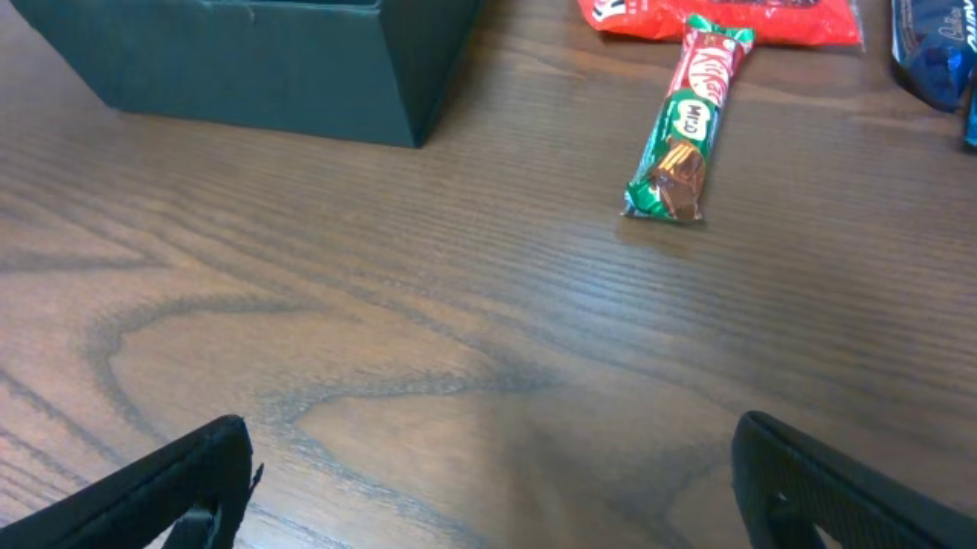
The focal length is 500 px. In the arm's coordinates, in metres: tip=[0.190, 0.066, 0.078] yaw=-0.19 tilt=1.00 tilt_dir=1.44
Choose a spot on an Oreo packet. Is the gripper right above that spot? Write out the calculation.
Oreo packet: at (931, 48)
Going straight down, the gripper lands at: (506, 514)
Gap right in the image ≈ 0.212 m
Gap up in the image ≈ 0.203 m
Image right, in the arm's axes = (cos(yaw), sin(yaw)) = (cos(-0.19), sin(-0.19)) = (0.982, -0.189)
Image up, in the arm's axes = (-sin(yaw), cos(yaw)) = (0.189, 0.982)
Move = gap right × image right + gap up × image up = 0.212 × (0.982, -0.189) + 0.203 × (0.189, 0.982) = (0.247, 0.159) m
Goal = tip + move = (0.190, 0.066) + (0.247, 0.159) = (0.437, 0.225) m
Distance to move = √(0.247² + 0.159²) = 0.294 m
Lined up (within 0.02 m)? 0.294 ≥ 0.02, so no
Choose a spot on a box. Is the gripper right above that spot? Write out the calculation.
Box: at (321, 67)
Going straight down, the gripper lands at: (506, 514)
Gap right in the image ≈ -0.080 m
Gap up in the image ≈ 0.178 m
Image right, in the arm's axes = (cos(yaw), sin(yaw)) = (cos(-0.19), sin(-0.19)) = (0.982, -0.189)
Image up, in the arm's axes = (-sin(yaw), cos(yaw)) = (0.189, 0.982)
Move = gap right × image right + gap up × image up = -0.080 × (0.982, -0.189) + 0.178 × (0.189, 0.982) = (-0.045, 0.190) m
Goal = tip + move = (0.190, 0.066) + (-0.045, 0.190) = (0.145, 0.256) m
Distance to move = √((-0.045)² + 0.190²) = 0.195 m
Lined up (within 0.02 m)? 0.195 ≥ 0.02, so no
